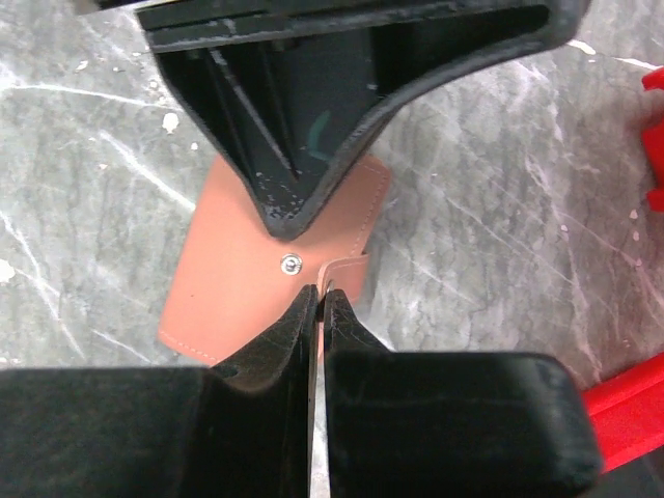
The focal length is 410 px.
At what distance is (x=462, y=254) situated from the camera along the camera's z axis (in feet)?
0.649

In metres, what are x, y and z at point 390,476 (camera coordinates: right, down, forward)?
(0.004, 0.016, 0.029)

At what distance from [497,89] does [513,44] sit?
138 mm

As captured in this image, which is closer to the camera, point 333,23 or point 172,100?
point 333,23

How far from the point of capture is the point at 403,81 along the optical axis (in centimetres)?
8.8

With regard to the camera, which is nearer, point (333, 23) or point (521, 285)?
point (333, 23)

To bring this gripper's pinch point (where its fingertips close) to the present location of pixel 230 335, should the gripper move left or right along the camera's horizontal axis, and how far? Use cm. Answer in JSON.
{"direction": "left", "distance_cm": 4.3}

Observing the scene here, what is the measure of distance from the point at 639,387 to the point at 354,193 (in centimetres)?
14.7

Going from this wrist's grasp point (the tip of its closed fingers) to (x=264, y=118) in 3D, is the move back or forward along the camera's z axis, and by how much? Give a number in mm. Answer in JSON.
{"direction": "back", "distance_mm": 33}

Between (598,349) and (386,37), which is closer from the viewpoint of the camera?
(386,37)

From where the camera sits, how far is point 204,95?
121 millimetres

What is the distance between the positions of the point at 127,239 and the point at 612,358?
0.247 m

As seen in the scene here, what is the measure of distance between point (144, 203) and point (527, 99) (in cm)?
18.7

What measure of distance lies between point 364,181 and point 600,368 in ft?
0.512

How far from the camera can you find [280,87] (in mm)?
113

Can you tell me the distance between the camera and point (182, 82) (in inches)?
4.48

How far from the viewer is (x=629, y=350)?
205 mm

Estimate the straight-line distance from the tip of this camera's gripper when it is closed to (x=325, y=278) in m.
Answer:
0.005

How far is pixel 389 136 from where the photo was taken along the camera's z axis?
19.1 cm

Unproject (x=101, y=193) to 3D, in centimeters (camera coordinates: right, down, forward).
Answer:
(-11.2, -2.5, 18.9)

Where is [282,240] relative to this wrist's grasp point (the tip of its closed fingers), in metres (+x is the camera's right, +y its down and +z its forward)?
(-0.020, -0.019, 0.019)

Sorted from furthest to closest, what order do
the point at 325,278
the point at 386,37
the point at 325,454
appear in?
the point at 325,278
the point at 386,37
the point at 325,454

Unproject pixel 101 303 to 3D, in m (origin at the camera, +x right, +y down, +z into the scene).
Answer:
(-0.114, 0.028, 0.194)

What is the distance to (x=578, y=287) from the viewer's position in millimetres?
201

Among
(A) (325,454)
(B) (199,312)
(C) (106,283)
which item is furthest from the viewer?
(C) (106,283)

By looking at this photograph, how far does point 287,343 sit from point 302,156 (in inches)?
2.33

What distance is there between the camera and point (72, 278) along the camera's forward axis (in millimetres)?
193
